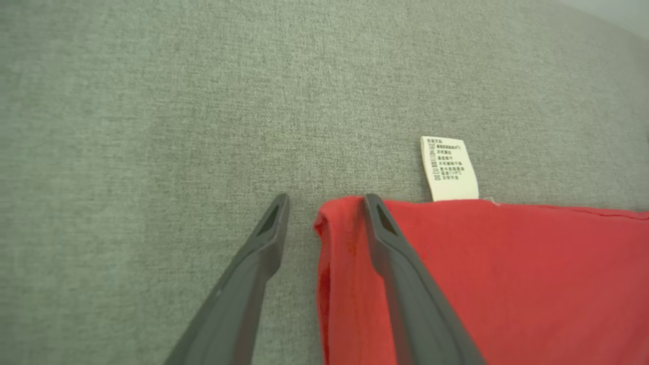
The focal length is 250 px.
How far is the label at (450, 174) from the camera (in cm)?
11.5
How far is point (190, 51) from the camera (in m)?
0.10
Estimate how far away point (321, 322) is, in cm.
9.1
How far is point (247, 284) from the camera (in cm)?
6.3
